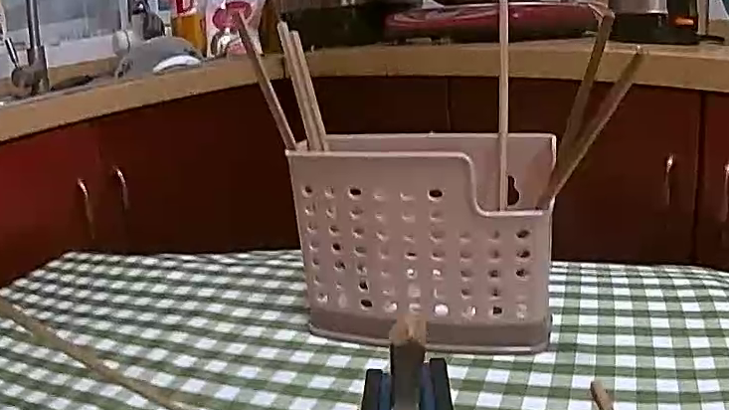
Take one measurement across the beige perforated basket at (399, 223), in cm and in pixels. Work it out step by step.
Physical size ≈ 18.0 cm
Edges: (300, 240), (550, 243)
Size in the image = √((550 - 300)² + (243 - 240)²) = 250 px
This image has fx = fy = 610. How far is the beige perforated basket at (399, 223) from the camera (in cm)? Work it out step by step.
Depth = focal length × physical size / size in the image = 610 × 18.0 / 250 = 43.9 cm
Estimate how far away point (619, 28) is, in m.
0.860
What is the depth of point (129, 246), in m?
0.882
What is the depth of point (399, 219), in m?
0.413
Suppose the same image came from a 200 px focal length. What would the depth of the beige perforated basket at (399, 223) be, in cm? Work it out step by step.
Depth = focal length × physical size / size in the image = 200 × 18.0 / 250 = 14.4 cm
